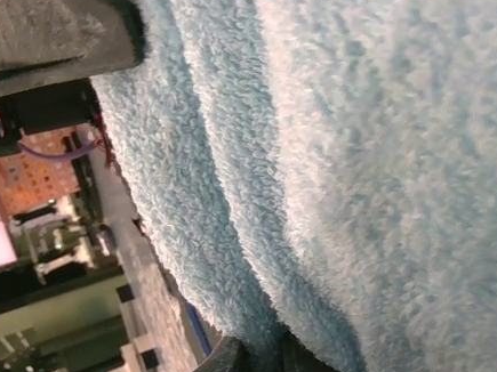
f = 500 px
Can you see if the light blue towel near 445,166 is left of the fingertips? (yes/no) No.
